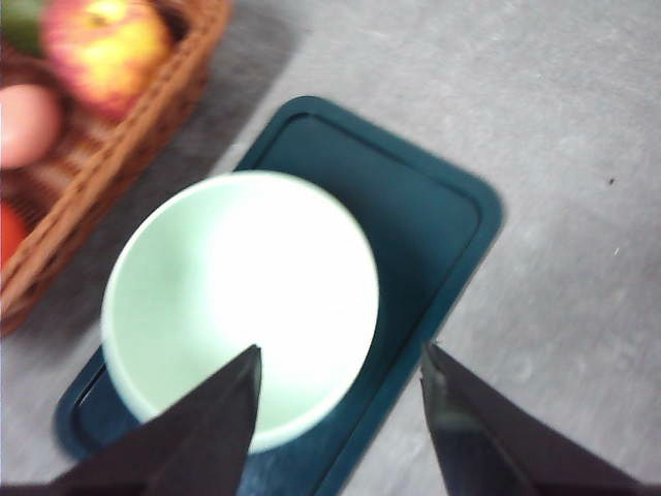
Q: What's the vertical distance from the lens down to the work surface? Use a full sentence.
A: The camera is 0.276 m above the work surface.
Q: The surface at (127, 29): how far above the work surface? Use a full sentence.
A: Relative to the work surface, the height of the surface at (127, 29) is 0.074 m.
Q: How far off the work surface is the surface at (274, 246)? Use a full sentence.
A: The surface at (274, 246) is 0.028 m above the work surface.
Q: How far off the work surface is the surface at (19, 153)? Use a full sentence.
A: The surface at (19, 153) is 0.034 m above the work surface.
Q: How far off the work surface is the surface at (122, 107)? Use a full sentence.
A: Measured up from the work surface, the surface at (122, 107) is at 0.049 m.
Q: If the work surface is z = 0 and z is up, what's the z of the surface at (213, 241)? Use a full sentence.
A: Measured up from the work surface, the surface at (213, 241) is at 0.036 m.
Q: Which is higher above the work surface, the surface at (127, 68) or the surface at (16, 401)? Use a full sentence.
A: The one that's higher is the surface at (127, 68).
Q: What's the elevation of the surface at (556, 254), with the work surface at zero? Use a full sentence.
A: Measured up from the work surface, the surface at (556, 254) is at 0.000 m.
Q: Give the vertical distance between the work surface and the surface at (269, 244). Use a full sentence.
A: Measured up from the work surface, the surface at (269, 244) is at 0.029 m.
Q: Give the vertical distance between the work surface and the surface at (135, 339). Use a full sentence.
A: Relative to the work surface, the height of the surface at (135, 339) is 0.050 m.
